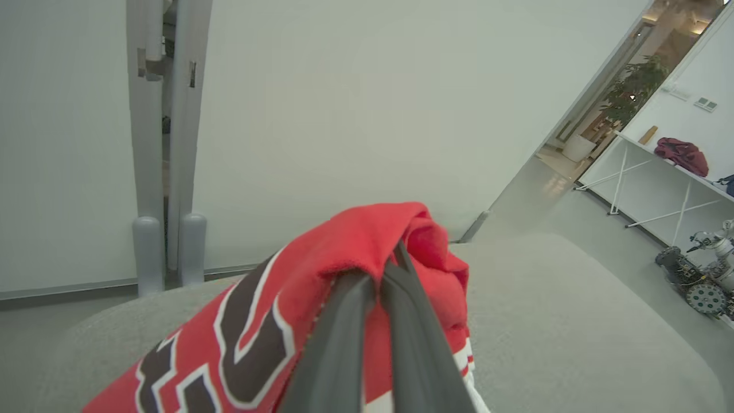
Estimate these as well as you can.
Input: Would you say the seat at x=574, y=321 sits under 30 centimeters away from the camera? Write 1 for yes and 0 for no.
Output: 0
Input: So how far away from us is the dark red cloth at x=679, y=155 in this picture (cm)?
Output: 240.7 centimeters
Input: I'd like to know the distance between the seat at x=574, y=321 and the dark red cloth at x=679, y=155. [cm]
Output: 320.1 centimeters
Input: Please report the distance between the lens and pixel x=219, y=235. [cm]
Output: 57.8 centimeters
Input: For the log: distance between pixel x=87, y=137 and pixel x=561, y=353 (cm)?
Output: 72.6 centimeters
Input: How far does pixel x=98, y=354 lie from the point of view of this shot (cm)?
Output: 22.2 centimeters
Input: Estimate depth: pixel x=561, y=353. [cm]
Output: 39.8 centimeters
